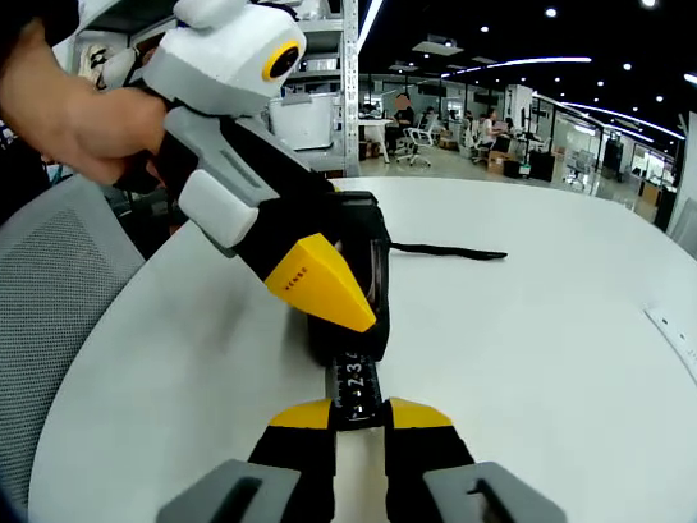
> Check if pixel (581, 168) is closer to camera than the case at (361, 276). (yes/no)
no
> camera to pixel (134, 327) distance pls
about 17.9cm
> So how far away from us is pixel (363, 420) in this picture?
about 10.8cm
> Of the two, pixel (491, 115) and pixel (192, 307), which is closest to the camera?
pixel (192, 307)
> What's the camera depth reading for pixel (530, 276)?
about 22.3cm
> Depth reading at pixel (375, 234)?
about 13.7cm
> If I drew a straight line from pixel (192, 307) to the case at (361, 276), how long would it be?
about 16.0cm
